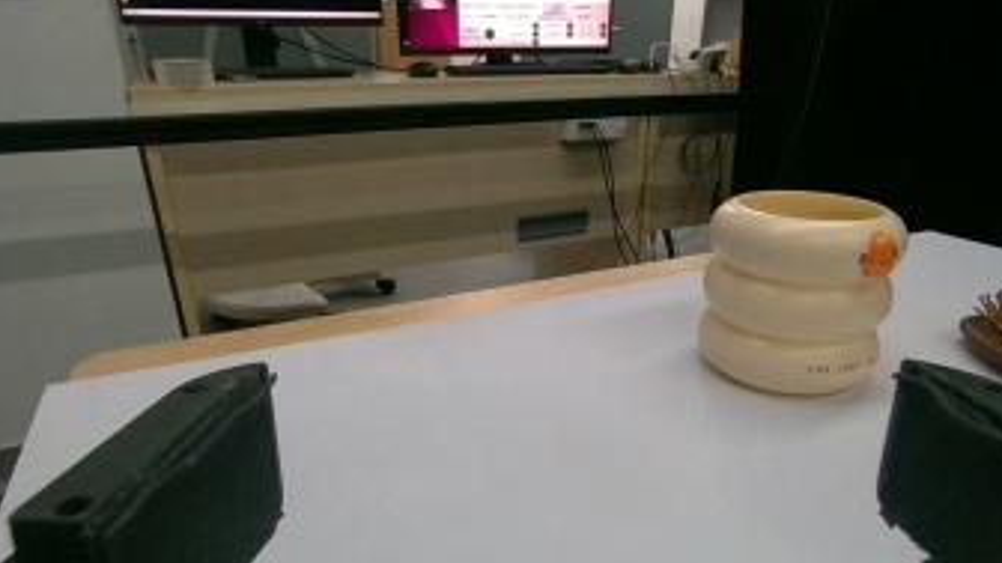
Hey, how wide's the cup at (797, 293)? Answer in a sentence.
A grasp on the cup at (797, 293) requires a jaw opening of about 0.098 m.
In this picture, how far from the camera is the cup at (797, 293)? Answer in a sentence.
The distance between the camera and the cup at (797, 293) comes out to 0.338 m.
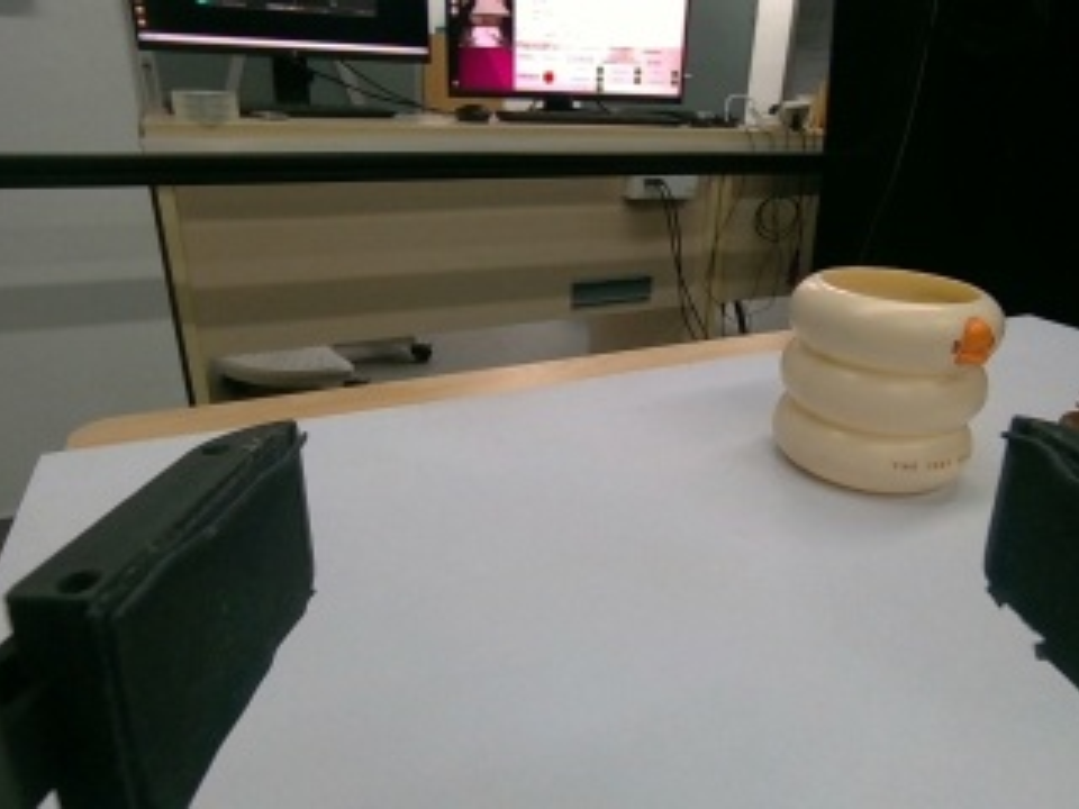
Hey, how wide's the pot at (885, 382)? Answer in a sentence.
A grasp on the pot at (885, 382) requires a jaw opening of about 0.100 m.
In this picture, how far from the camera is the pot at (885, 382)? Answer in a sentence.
The distance between the camera and the pot at (885, 382) comes out to 0.348 m.
